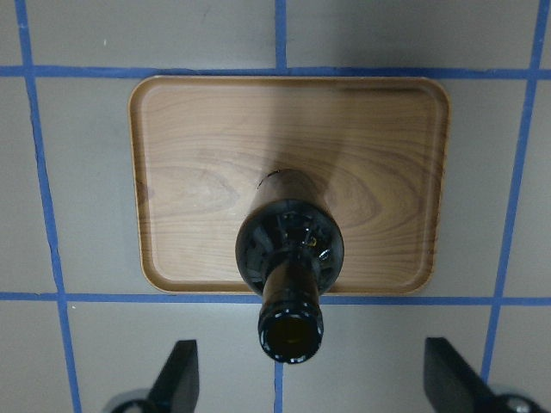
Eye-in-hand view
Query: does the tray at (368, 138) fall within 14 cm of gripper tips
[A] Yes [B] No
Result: [B]
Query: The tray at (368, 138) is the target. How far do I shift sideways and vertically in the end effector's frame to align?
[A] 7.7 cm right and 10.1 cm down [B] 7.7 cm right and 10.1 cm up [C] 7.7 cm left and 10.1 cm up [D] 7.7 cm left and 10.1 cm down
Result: [B]
